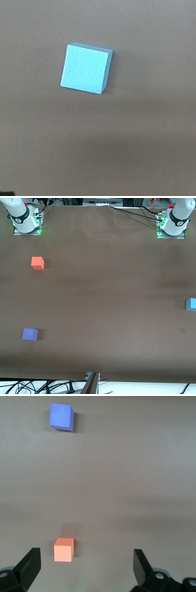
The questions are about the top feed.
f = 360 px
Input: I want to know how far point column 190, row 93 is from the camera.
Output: ~56.1 centimetres
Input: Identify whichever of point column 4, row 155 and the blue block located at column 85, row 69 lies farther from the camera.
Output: point column 4, row 155
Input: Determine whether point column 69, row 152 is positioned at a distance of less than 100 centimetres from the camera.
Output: yes
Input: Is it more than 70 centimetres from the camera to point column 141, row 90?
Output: no
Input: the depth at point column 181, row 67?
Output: ~55.4 centimetres
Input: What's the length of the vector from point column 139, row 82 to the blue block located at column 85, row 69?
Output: ~10.1 centimetres
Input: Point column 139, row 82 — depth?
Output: ~56.9 centimetres
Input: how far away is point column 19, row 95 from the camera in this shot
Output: ~60.0 centimetres
